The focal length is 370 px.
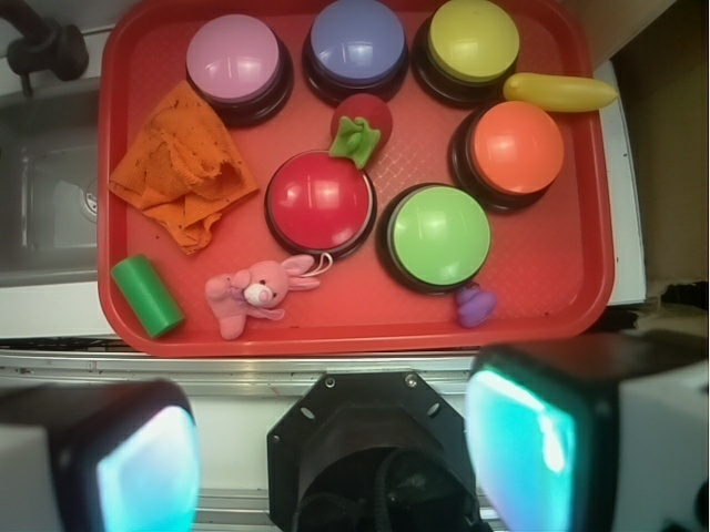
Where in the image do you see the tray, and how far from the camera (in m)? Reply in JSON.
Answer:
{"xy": [577, 222], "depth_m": 0.297}

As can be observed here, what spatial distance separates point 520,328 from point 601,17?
0.891ft

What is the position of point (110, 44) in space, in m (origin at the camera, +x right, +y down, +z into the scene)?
(-0.192, -0.191, 0.288)

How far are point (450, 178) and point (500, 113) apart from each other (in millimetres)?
60

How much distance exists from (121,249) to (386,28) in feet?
0.86

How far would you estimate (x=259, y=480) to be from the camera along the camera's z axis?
0.28 metres

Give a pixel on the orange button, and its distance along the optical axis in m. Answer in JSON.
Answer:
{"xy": [516, 150], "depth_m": 0.265}

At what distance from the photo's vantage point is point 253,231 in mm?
284

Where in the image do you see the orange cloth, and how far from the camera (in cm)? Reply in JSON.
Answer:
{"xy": [179, 166], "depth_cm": 23.9}

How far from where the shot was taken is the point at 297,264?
0.894ft

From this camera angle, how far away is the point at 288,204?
0.26 m

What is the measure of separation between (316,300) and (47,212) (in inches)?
9.95

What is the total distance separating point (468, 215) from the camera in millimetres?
266

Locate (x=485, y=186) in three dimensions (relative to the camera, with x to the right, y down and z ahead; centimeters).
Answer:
(11.2, -6.4, 27.3)

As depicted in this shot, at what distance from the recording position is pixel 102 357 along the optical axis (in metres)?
0.28

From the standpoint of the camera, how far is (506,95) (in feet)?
0.92

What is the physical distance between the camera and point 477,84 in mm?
278
